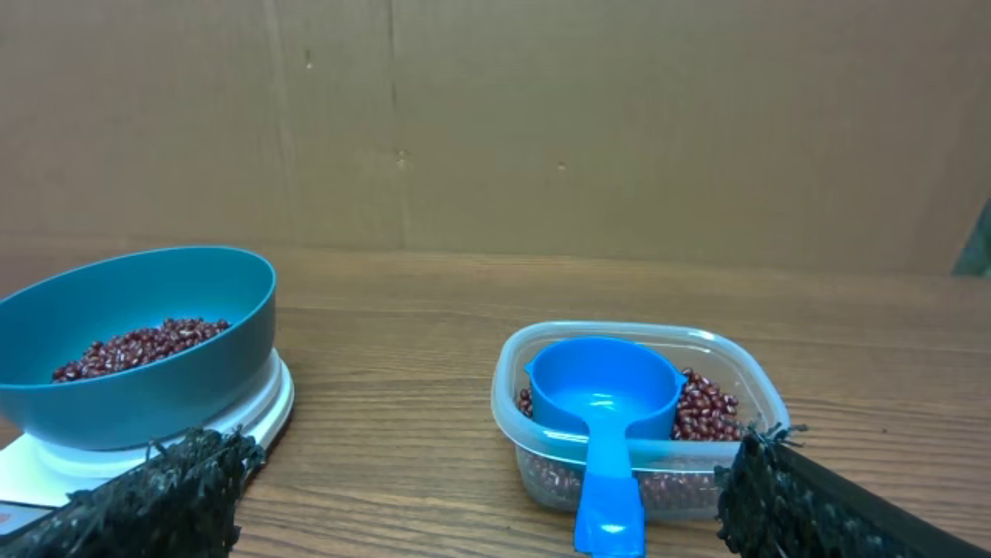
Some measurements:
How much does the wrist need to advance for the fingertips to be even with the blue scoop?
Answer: about 20.4 cm
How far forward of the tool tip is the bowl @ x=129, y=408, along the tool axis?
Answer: about 13.5 cm
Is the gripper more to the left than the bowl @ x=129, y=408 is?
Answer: nope
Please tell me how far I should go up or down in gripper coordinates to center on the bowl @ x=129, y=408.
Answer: down by 10.0 cm
